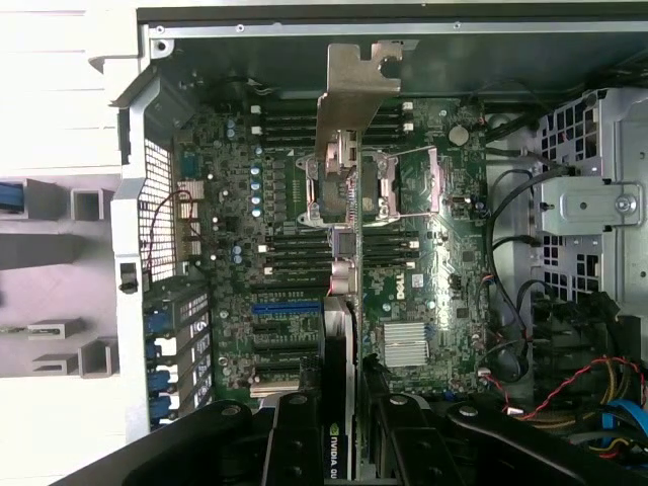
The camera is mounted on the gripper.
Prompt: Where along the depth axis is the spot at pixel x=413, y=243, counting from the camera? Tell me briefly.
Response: Looks like 39.3 cm.

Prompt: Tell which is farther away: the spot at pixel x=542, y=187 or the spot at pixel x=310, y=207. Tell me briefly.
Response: The spot at pixel x=310, y=207, it's more distant.

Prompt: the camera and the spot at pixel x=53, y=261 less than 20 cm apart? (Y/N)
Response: N

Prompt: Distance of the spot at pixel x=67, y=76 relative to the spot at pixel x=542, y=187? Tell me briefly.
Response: Close to 47.3 cm.

